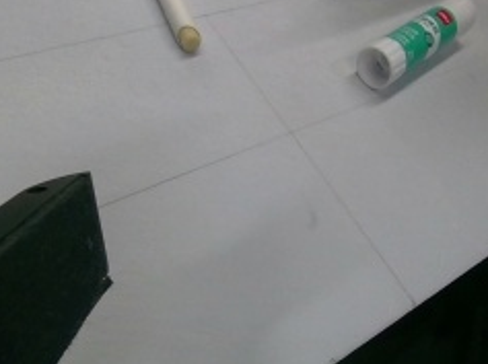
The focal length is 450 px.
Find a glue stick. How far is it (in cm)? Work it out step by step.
Position in the image: (414, 42)
Edge pixels: (406, 23), (427, 58)
Apparent size = sqrt((427 - 406)^2 + (58 - 23)^2) = 41 px
Real size: about 2.4 cm
Depth = focal length * real size / apparent size = 450 * 2.4 / 41 = 26.3 cm
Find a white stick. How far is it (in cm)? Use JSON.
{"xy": [182, 23], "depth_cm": 23.6}
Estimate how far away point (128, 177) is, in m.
0.201
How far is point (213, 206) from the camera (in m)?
0.204
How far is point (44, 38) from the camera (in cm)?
22.3
